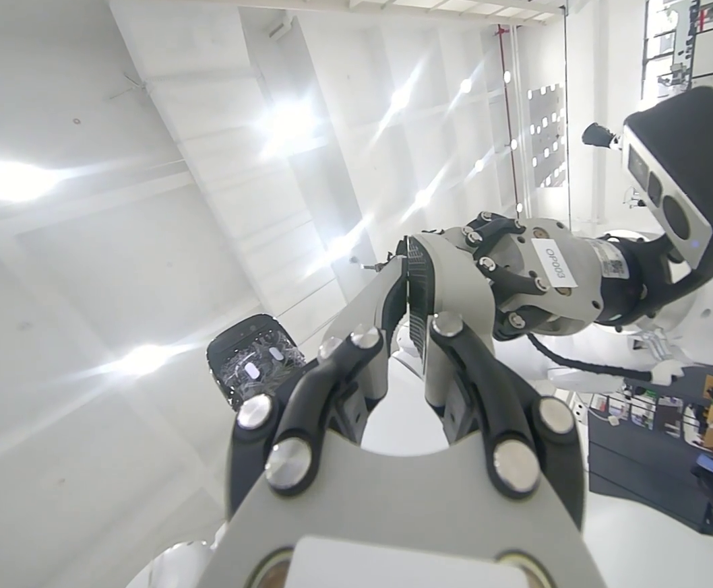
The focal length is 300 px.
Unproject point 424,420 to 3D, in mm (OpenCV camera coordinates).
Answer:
(92, 161, 404)

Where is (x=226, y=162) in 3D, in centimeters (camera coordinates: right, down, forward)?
(-189.5, -198.3, 461.2)

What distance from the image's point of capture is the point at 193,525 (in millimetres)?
5184

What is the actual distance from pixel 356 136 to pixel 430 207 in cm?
200.7

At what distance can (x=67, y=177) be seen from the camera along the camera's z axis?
421.1cm

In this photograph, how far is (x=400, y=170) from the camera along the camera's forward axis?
5468 millimetres

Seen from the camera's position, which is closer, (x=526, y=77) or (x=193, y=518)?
(x=193, y=518)

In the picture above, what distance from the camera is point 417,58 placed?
5034mm

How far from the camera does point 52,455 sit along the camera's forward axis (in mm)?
4429

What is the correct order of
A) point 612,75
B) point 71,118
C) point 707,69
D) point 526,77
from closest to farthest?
point 707,69 → point 71,118 → point 612,75 → point 526,77

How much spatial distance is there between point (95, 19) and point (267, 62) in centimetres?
193.6

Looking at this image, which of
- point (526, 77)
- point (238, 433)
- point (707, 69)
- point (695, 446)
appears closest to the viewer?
point (238, 433)

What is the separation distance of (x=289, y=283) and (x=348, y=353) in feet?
18.156

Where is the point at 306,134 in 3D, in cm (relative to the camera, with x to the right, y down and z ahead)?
(-83.0, -275.9, 502.4)

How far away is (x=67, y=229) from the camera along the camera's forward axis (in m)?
4.301

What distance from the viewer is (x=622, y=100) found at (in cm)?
452.4

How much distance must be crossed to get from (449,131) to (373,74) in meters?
1.861

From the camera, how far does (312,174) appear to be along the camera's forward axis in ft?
17.333

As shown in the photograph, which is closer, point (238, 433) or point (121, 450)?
point (238, 433)

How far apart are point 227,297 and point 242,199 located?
156.3cm

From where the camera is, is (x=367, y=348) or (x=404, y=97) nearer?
(x=367, y=348)

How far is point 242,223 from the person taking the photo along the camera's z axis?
4955 mm

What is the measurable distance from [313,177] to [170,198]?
208.3cm
